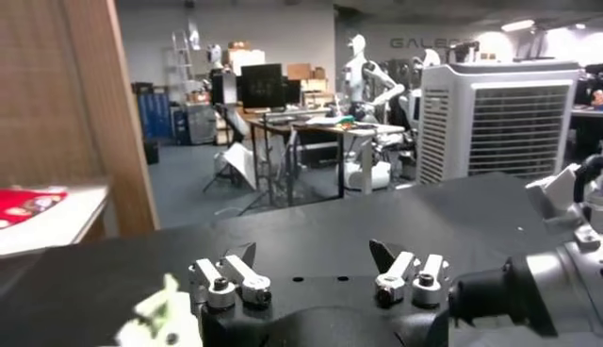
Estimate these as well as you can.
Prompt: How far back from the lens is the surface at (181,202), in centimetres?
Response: 317 centimetres

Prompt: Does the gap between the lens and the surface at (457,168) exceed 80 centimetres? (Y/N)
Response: Y

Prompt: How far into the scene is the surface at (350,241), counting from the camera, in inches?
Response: 23 inches

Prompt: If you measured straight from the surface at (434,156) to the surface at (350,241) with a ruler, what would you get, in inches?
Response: 47 inches

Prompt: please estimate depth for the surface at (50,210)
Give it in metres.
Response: 0.82 metres

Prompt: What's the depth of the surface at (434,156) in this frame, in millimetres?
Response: 1599 millimetres

